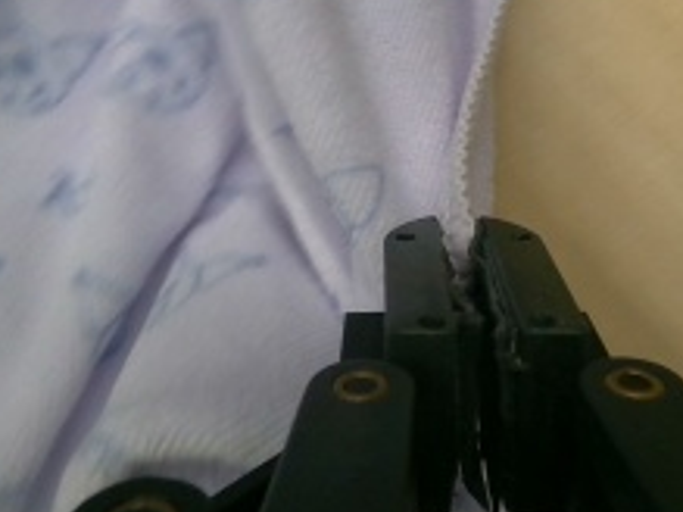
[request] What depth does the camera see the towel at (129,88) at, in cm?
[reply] Around 13.7 centimetres.
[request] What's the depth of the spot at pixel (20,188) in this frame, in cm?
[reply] Around 14.4 centimetres.
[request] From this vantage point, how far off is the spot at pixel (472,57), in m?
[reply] Around 0.137 metres.
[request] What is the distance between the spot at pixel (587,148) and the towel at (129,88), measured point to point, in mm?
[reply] Around 104 millimetres.
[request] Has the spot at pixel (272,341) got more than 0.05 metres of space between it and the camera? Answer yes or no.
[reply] Yes.
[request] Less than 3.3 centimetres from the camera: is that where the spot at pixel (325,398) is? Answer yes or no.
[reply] No.
